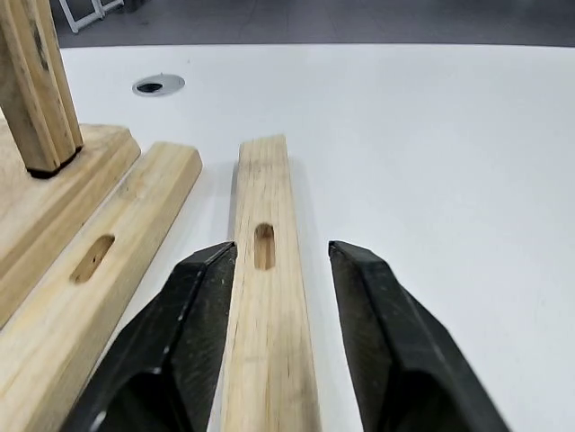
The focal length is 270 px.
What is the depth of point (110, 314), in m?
0.139
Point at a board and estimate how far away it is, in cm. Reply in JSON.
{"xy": [52, 341], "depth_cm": 12.0}
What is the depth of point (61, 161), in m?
0.184
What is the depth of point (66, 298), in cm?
13.4
